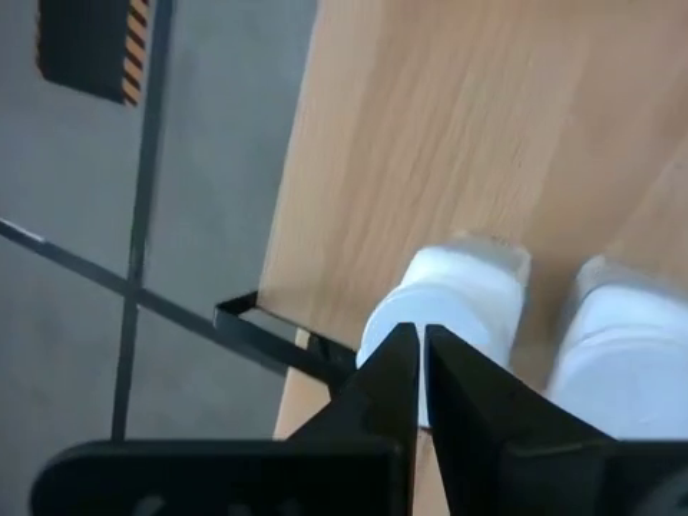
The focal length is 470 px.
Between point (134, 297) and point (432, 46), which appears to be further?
point (134, 297)

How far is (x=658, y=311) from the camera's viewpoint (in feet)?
0.40

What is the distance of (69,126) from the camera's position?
1678 millimetres

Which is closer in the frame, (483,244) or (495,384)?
(495,384)

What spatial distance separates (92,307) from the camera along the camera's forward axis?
180.6 cm

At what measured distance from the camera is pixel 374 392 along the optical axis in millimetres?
70

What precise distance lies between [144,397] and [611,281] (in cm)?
190.2

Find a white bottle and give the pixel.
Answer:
(455,293)

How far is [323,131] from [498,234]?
0.299 ft

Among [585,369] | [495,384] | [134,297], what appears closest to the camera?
[495,384]

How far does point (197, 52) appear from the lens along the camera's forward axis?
139.7cm

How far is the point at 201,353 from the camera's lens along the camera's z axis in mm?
1606

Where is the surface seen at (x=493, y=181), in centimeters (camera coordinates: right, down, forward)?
(6.1, -3.1, 18.4)

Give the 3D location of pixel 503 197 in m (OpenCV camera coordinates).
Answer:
(0.065, -0.025, 0.184)

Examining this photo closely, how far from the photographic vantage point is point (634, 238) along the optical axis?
0.542ft

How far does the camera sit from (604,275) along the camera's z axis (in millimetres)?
153

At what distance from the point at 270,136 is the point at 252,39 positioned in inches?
10.55

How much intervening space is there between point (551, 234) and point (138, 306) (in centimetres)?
172.9
